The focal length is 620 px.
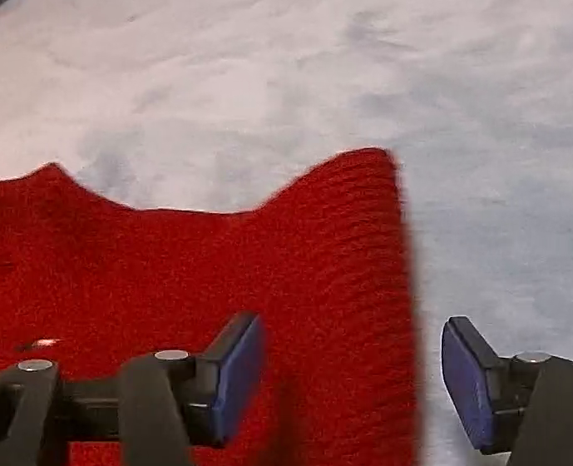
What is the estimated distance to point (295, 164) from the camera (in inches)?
13.54

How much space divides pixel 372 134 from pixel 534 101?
0.306ft

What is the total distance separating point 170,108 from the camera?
45.1cm

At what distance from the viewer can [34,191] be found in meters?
0.327

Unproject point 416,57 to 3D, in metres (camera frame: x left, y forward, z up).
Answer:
(-0.086, 0.400, 0.116)

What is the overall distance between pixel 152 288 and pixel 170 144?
185 millimetres

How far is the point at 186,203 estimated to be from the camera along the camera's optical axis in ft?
1.143

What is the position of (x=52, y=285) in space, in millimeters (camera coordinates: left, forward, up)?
(113, 288, -26)

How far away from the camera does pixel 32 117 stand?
1.765 feet

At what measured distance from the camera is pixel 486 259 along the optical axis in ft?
0.815

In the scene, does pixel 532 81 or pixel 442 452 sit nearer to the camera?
pixel 442 452

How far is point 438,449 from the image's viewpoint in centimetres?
19.2

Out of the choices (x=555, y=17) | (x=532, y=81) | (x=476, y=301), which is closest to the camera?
(x=476, y=301)

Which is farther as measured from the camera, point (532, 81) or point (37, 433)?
point (532, 81)

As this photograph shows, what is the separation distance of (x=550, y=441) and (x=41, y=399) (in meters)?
0.070

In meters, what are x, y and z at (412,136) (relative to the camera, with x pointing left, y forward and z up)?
(-0.068, 0.332, 0.052)

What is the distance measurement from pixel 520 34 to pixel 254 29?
237 mm

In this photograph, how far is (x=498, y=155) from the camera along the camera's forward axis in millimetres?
296

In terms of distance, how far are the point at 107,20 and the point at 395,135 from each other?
0.511 metres

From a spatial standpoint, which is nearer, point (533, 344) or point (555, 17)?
point (533, 344)

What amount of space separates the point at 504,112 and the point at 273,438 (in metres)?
0.232

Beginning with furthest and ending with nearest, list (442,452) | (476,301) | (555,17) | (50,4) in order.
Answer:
(50,4), (555,17), (476,301), (442,452)

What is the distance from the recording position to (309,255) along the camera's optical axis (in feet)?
0.689
